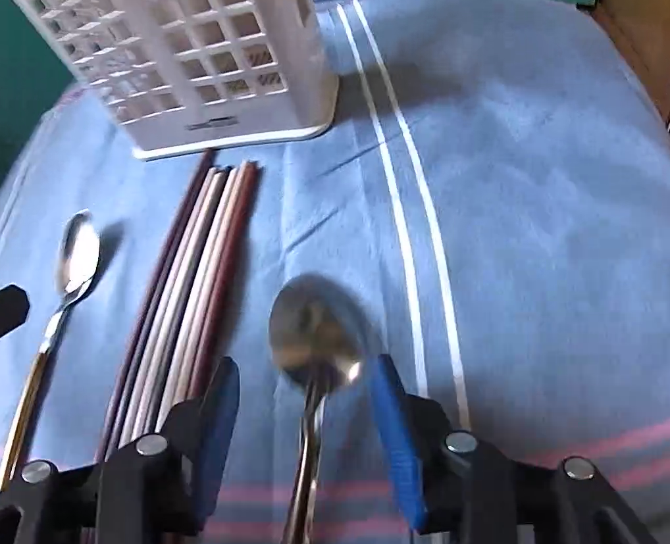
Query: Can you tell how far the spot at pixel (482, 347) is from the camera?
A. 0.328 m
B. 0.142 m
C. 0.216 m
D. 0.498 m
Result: B. 0.142 m
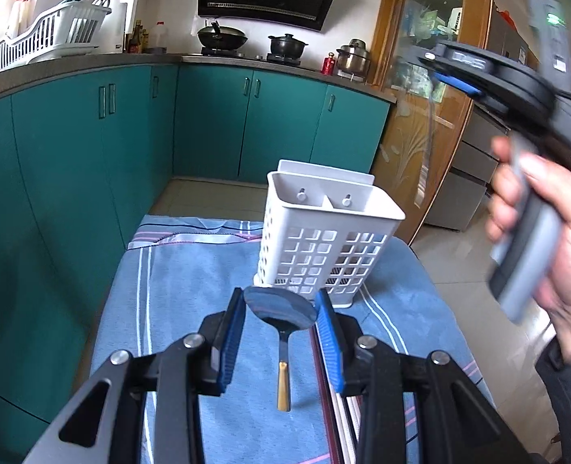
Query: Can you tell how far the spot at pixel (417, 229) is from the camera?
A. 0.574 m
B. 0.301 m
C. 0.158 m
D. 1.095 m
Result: D. 1.095 m
